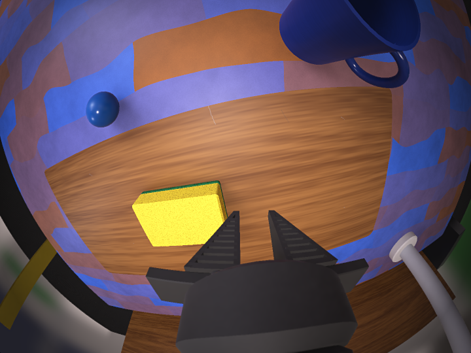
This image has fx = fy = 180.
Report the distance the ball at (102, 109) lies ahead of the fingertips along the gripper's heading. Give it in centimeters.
about 5.8 centimeters
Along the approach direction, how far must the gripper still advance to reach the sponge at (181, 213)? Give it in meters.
about 0.061 meters
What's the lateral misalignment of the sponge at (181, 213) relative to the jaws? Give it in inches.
left 2.8 inches
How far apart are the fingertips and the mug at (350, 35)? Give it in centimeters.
about 12.9 centimeters
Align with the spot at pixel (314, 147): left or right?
right
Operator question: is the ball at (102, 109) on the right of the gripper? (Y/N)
N
